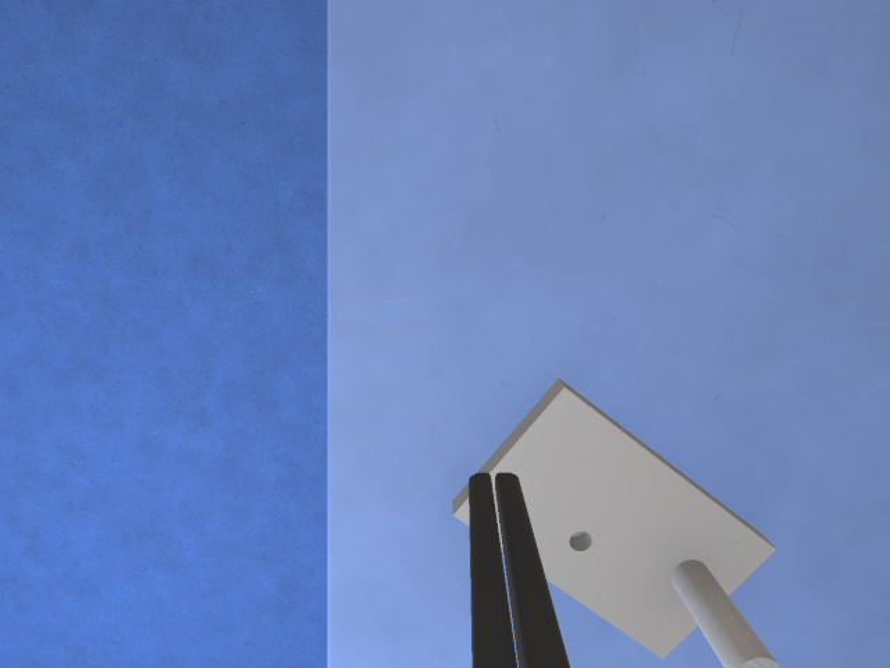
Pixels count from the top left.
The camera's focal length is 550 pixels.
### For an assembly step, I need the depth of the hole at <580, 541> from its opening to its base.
13 mm

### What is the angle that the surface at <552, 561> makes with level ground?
0°

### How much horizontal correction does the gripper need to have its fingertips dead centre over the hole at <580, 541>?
130 mm

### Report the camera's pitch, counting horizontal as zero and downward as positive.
76°

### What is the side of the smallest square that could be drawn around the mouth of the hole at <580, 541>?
12 mm

